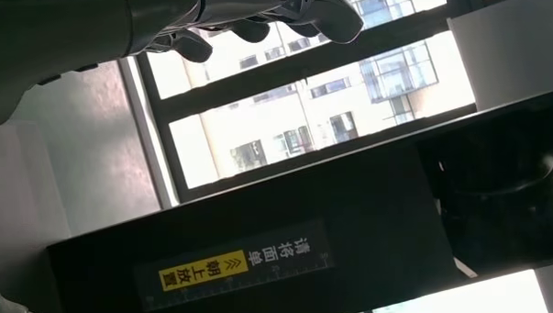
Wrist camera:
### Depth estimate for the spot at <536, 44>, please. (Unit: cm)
Looks like 157.4cm.

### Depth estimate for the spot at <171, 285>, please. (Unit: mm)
Its depth is about 364mm.

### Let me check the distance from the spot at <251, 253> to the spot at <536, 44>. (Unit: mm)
Roughly 1680mm in a straight line.

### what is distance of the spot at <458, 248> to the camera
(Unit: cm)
It's roughly 33.7cm from the lens.

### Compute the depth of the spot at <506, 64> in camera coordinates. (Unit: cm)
Its depth is about 159.6cm.

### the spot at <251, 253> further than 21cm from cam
yes

